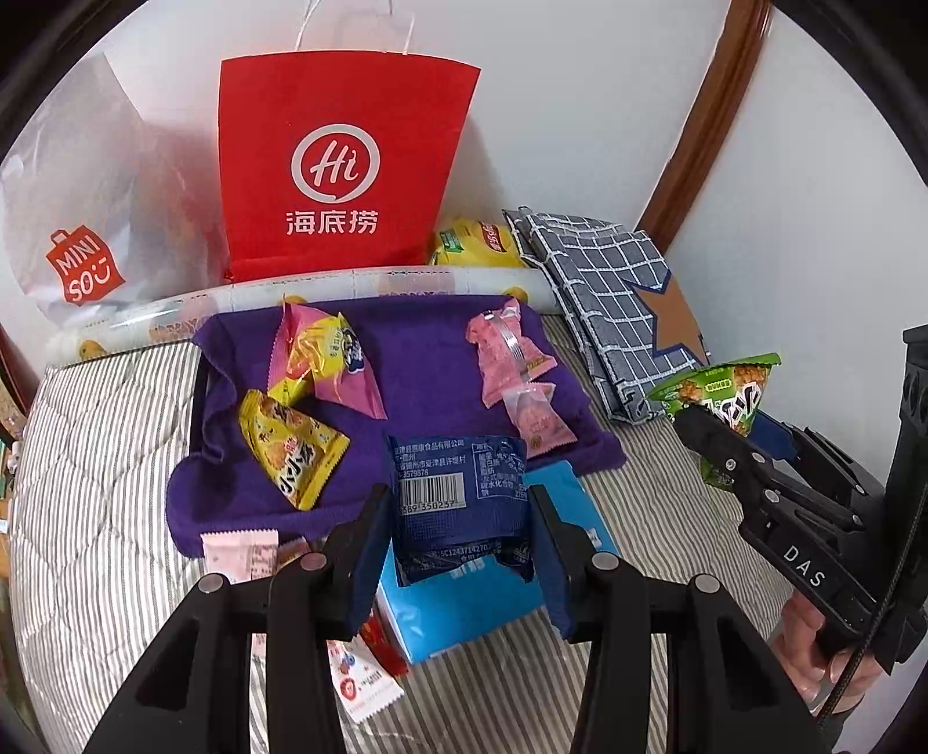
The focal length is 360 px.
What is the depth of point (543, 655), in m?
0.209
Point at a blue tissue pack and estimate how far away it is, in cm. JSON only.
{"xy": [436, 613], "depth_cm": 16.7}
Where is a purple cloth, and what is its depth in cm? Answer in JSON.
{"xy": [413, 344], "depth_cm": 35.2}
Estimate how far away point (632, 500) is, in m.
0.312
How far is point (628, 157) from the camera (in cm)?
44.8
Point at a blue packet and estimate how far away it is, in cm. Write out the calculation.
Location: (462, 498)
Opposite edges: (457, 437), (463, 563)
Size in pixels = sqrt((463 - 457)**2 + (563 - 437)**2) = 126 px
True size ~ 4.1 cm
Depth = focal length * true size / size in pixels = 360 * 4.1 / 126 = 11.7 cm
